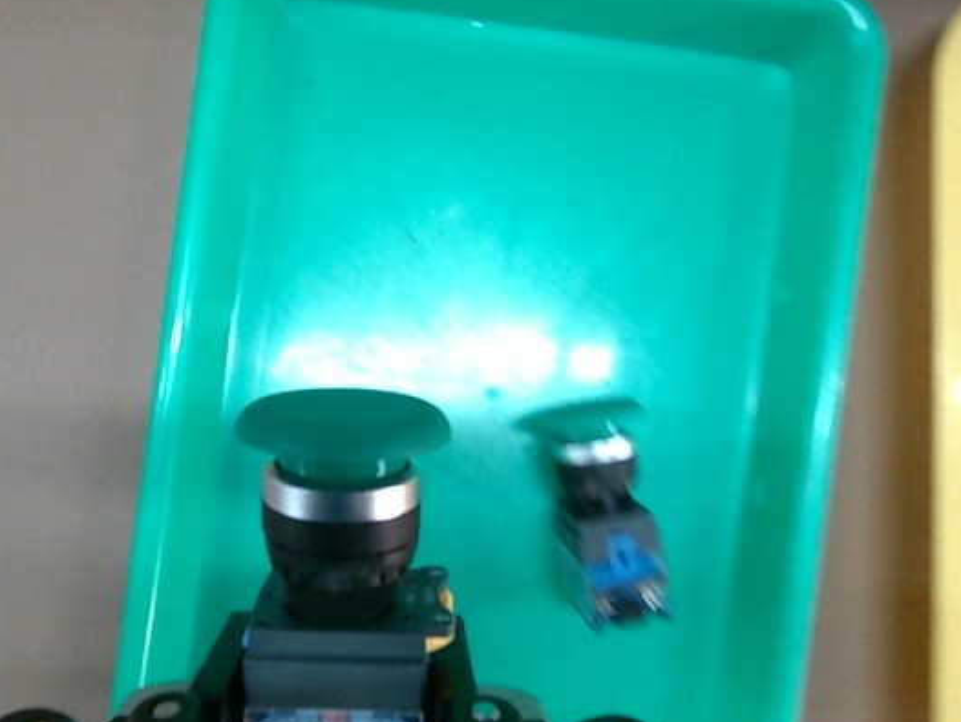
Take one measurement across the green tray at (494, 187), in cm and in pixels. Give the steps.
Physical span ≈ 25.2 cm
Opposite edges: (164, 314), (840, 406)
Span in the image = √((840 − 164)² + (406 − 314)²) = 682 px
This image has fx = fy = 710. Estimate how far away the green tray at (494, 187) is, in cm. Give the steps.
Depth = focal length × physical span ÷ span in the image = 710 × 25.2 ÷ 682 = 26.2 cm
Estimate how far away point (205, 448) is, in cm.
27.7
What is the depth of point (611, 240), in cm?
28.3
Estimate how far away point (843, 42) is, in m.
0.263
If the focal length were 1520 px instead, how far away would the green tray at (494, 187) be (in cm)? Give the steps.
Depth = focal length × physical span ÷ span in the image = 1520 × 25.2 ÷ 682 = 56.2 cm
